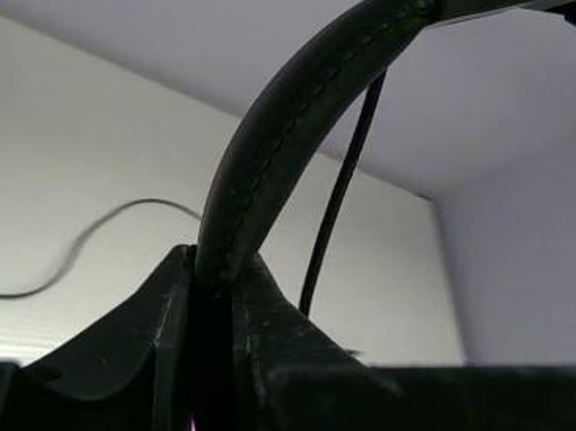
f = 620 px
Checking the spot at pixel (240, 74) against the spot at pixel (32, 18), the one with less depth is the spot at pixel (32, 18).
The real-world distance between the spot at pixel (87, 191) and the spot at pixel (523, 430) is approximately 54 cm.
From the lens, the spot at pixel (338, 235) is about 78 cm away.
